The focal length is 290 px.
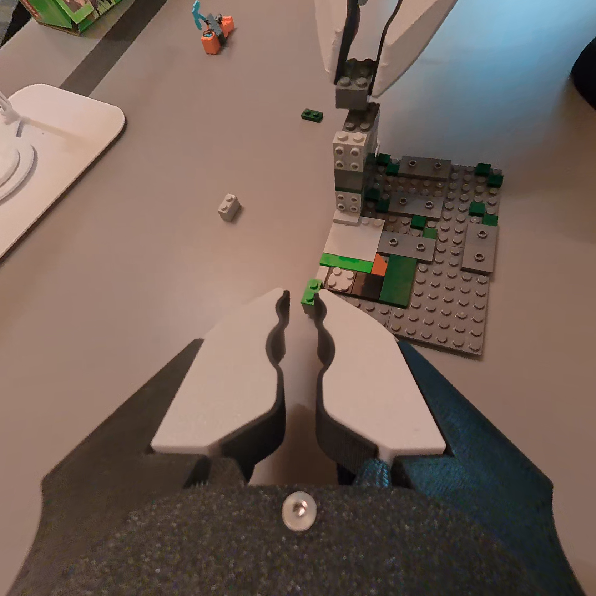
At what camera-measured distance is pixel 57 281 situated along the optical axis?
21.9 cm

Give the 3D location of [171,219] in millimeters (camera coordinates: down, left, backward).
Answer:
(-59, 96, -226)

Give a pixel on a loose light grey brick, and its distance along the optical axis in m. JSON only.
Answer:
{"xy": [228, 207], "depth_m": 0.209}

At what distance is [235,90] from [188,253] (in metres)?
0.172

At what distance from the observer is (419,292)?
0.535ft

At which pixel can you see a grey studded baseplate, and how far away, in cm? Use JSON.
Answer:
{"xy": [444, 311], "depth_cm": 15.7}

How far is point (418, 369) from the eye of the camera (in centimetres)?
8.3

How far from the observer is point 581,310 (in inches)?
5.92

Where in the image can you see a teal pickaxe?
[197, 12]

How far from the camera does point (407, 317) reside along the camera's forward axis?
0.160m

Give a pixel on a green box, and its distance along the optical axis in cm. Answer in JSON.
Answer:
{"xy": [73, 0], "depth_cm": 34.6}

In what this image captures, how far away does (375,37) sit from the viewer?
27.4 cm

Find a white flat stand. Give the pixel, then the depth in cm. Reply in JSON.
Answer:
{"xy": [17, 178], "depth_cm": 26.1}

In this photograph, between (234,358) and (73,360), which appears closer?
(234,358)

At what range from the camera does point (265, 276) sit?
19.2 cm

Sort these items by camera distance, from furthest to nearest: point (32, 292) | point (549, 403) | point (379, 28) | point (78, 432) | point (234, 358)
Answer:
1. point (379, 28)
2. point (32, 292)
3. point (78, 432)
4. point (549, 403)
5. point (234, 358)

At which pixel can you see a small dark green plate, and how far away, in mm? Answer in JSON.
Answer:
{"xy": [312, 115], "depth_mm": 241}

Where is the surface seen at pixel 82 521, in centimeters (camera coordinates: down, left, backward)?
(3.9, 3.8, -4.9)

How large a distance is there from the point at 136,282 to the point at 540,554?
23.1 centimetres

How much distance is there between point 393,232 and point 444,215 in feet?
0.115

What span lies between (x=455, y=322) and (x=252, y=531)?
5.79 inches

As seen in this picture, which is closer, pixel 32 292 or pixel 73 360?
pixel 73 360

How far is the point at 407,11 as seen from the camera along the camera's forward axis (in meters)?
0.126
